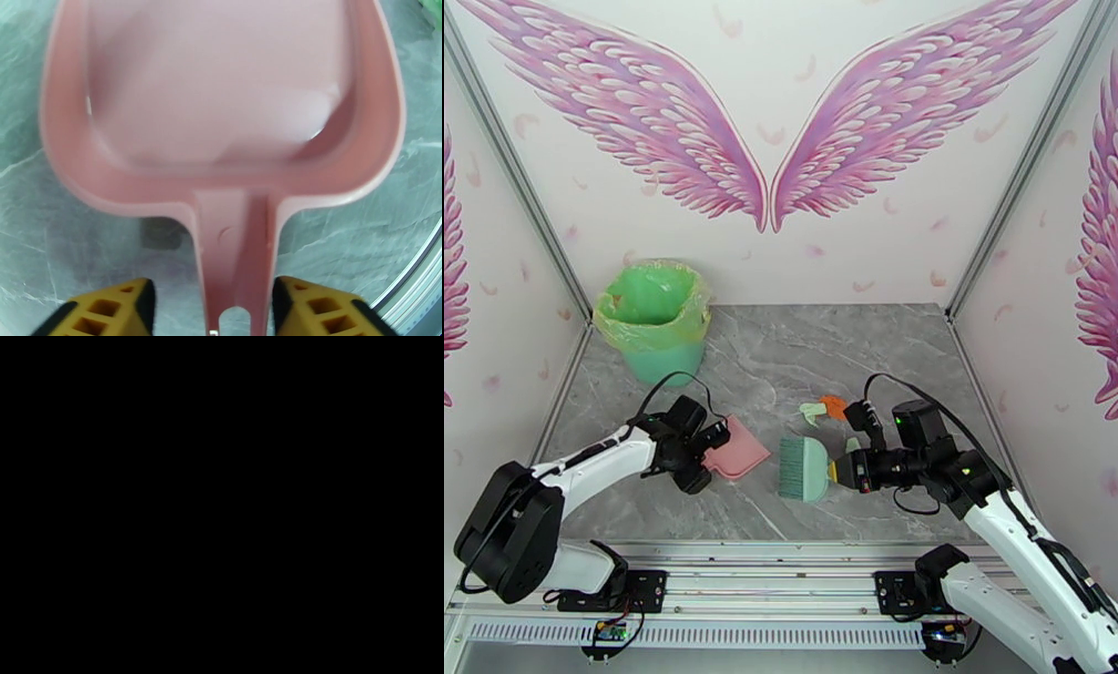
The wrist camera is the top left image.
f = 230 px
### What's the image-vertical offset of the pink dustpan seen at x=221, y=100 from the gripper's line in the wrist camera? Give it in centimetres. Use a full sentence.
The TCP, moving up or down in the tool frame to center on the pink dustpan seen at x=221, y=100, needs to go 6.8 centimetres up.

### Determine the axial distance between the fingertips and the pink dustpan seen at x=221, y=100. Give it in centimetres. Use a full sentence.
The forward offset of the pink dustpan seen at x=221, y=100 from the gripper's fingertips along the approach axis is 3.7 centimetres.

